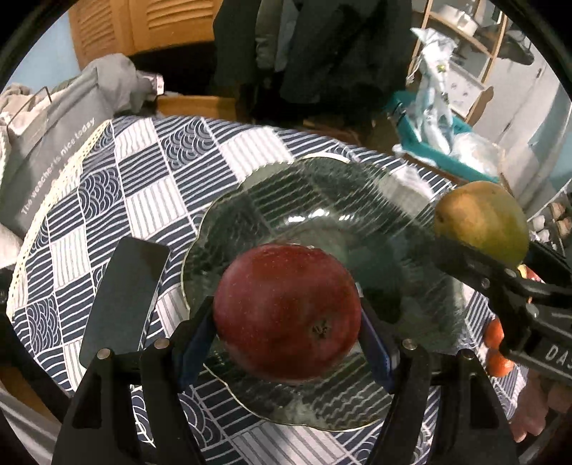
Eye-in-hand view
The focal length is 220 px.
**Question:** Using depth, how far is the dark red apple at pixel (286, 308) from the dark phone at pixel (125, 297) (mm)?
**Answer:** 191 millimetres

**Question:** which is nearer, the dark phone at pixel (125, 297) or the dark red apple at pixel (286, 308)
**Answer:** the dark red apple

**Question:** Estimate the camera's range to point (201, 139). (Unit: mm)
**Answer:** 262 millimetres

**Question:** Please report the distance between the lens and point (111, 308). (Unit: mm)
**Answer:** 164 millimetres

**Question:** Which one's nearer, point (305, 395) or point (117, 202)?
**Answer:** point (305, 395)

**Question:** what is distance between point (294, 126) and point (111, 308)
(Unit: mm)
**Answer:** 740 millimetres

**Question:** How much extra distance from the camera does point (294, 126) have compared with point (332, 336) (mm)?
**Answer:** 618 millimetres

